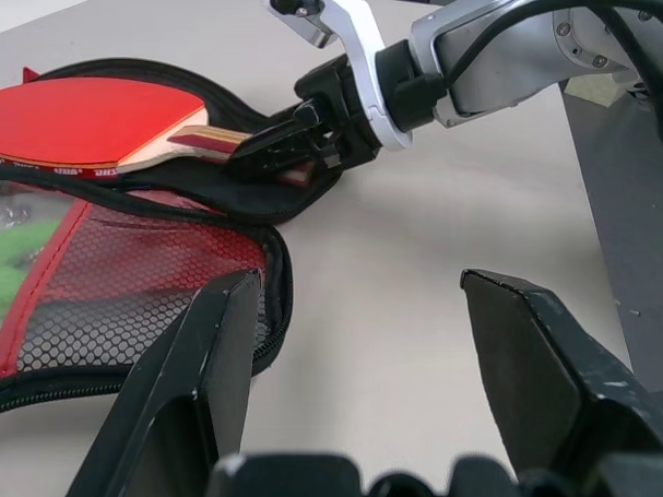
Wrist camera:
- Range to the spot at (47, 236)? [centimeters] Format: JSON
- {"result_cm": 22.3}
- Can you tell how far the spot at (256, 298) is from the camera? [centimeters] Format: JSON
- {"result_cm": 10.0}
- So how far away from us is the spot at (216, 200) in this picture? [centimeters] Format: JSON
- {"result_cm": 25.2}
- Taking depth into account, what's the distance between the spot at (47, 236) and the spot at (211, 364)? [centimeters] Format: JSON
- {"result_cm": 20.8}
- Between the spot at (256, 298) and the spot at (539, 305), how far is it? [centimeters] Format: JSON
- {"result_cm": 5.9}
